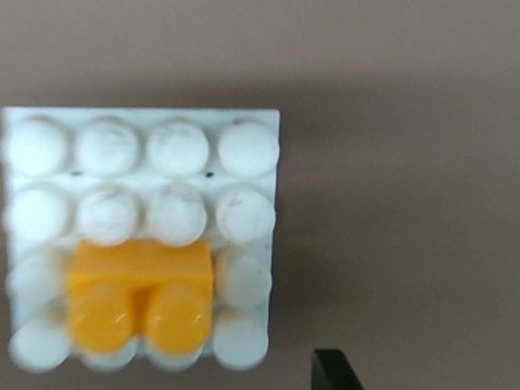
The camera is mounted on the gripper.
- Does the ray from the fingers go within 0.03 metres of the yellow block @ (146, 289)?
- Yes
